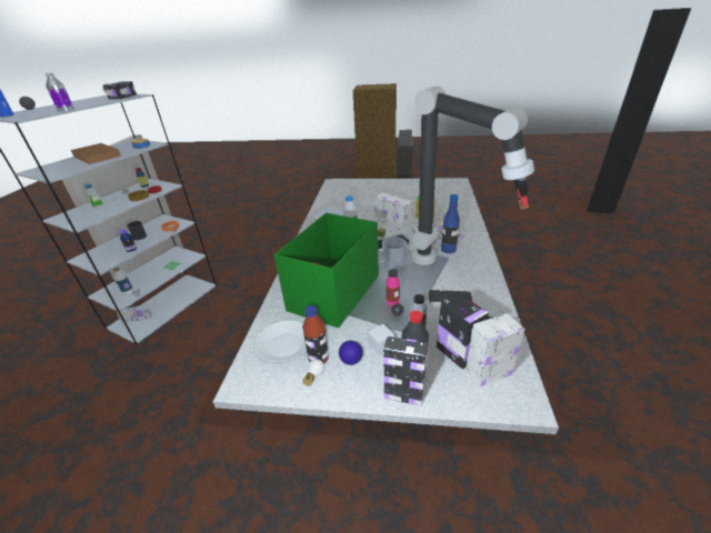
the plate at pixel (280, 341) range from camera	1.084 m
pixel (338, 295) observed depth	1.067 m
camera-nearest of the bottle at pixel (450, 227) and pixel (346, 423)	the bottle at pixel (450, 227)
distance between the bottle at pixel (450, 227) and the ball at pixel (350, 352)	0.667 m
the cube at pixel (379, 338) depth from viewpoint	1.007 m
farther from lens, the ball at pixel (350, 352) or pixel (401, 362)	the ball at pixel (350, 352)
